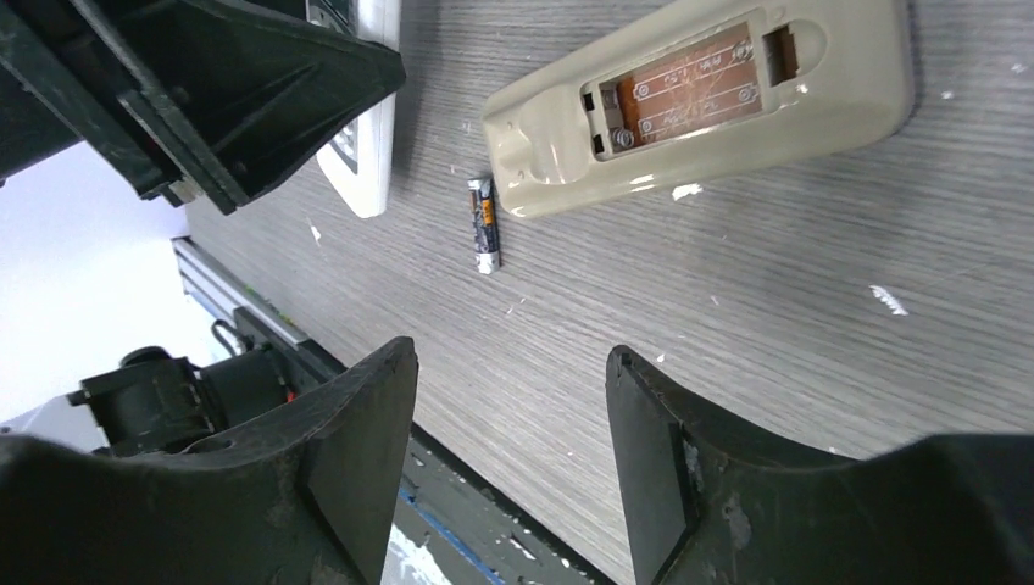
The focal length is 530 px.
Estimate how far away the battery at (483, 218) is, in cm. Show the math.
Actual span: about 4.3 cm
Endpoints: (479, 177), (490, 273)
Span in pixels = sqrt((490 - 479)^2 + (273 - 177)^2) = 97 px
Distance from the camera = focal length * actual span / span in pixels = 530 * 4.3 / 97 = 23.5 cm
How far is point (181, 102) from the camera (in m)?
0.156
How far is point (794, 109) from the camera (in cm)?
12.2
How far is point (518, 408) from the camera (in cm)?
26.5
